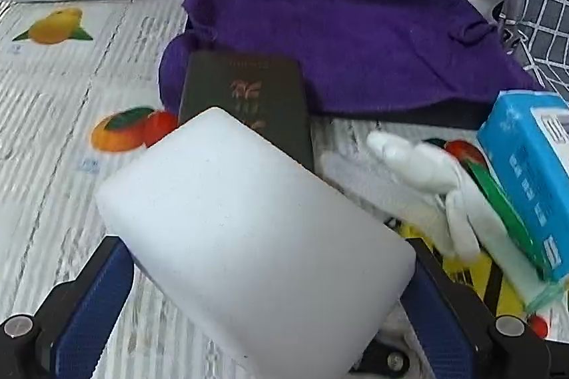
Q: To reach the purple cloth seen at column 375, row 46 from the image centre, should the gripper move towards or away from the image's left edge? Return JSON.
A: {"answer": "away from"}
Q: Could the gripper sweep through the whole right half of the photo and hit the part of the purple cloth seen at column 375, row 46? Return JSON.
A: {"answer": "yes"}
